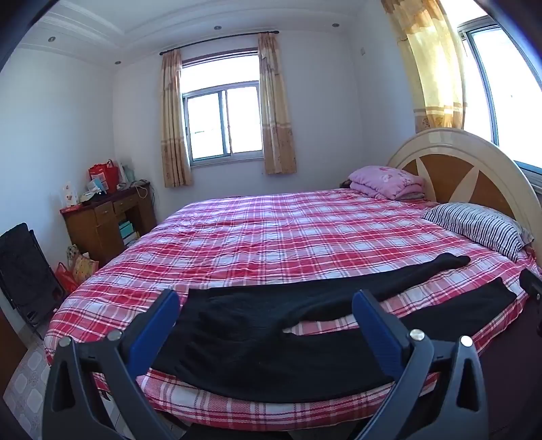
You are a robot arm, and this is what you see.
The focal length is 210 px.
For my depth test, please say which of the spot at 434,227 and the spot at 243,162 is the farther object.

The spot at 243,162

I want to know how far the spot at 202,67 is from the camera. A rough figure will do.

203 centimetres

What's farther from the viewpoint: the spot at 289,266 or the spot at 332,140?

The spot at 332,140

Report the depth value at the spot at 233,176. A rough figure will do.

248 centimetres

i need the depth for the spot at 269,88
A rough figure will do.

200 centimetres

